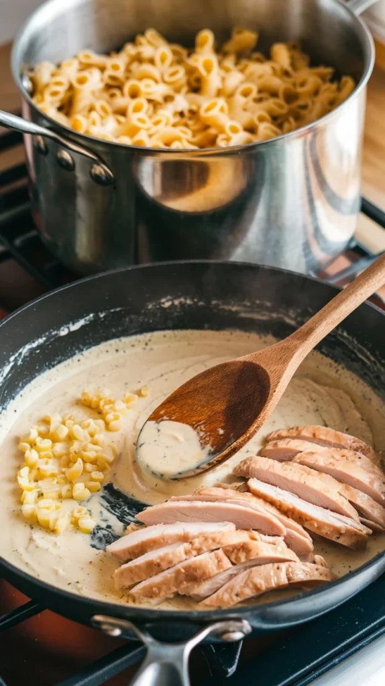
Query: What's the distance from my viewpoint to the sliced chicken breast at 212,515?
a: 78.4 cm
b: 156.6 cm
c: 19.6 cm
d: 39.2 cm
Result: a
